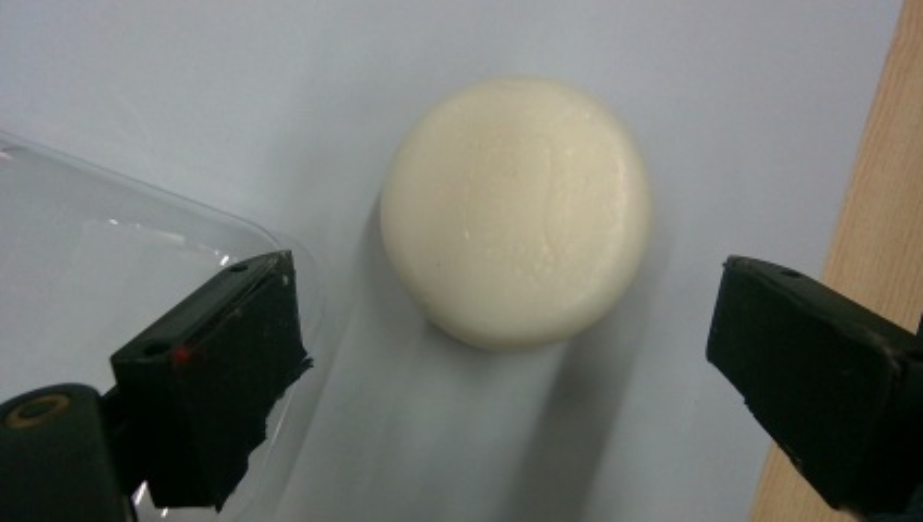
Input: I'd like to know the width of the soap bar at (517, 199). Measure in centimeters. Digits only.
Output: 6.1
Input: What's the camera depth reading for the soap bar at (517, 199), in centimeters? Digits only.
Output: 10.6
